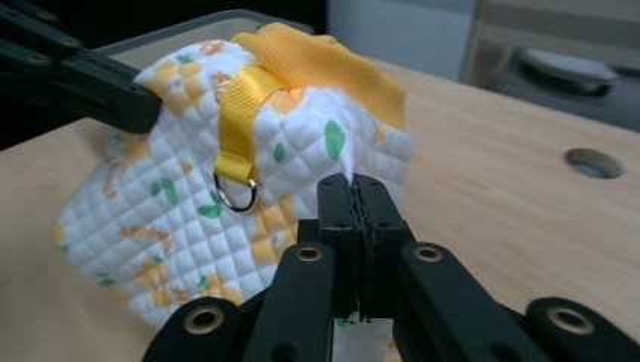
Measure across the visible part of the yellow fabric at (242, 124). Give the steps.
Physical size ≈ 5.2 cm
Endpoints: (227, 177), (259, 69)
Size in pixels = √((259 − 227)² + (177 − 69)²) = 113 px
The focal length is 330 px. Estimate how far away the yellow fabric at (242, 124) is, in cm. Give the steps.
Depth = focal length × physical size / size in pixels = 330 × 5.2 / 113 = 15.2 cm
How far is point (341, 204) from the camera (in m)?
0.089
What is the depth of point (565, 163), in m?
0.327
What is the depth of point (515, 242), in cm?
26.4
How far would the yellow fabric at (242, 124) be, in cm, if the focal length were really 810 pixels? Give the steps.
Depth = focal length × physical size / size in pixels = 810 × 5.2 / 113 = 37.3 cm
